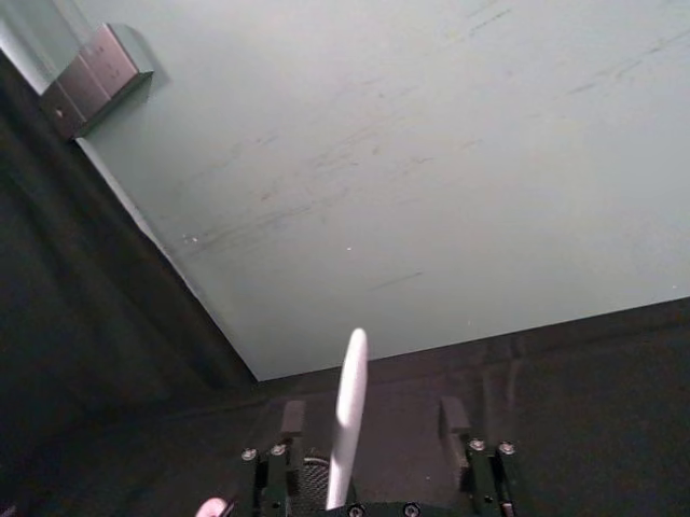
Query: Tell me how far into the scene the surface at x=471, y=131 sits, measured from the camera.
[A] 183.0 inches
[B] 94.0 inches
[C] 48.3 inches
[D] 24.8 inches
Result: D
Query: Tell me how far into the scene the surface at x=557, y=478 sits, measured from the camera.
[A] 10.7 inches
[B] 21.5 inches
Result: A
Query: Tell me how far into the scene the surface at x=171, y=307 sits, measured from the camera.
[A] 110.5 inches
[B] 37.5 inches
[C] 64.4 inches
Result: B
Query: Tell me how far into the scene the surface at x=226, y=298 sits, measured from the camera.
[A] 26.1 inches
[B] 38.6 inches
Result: B
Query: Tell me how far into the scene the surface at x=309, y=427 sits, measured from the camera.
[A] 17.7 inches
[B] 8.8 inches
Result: A
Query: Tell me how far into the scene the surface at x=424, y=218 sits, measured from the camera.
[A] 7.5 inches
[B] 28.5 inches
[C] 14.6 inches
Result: B
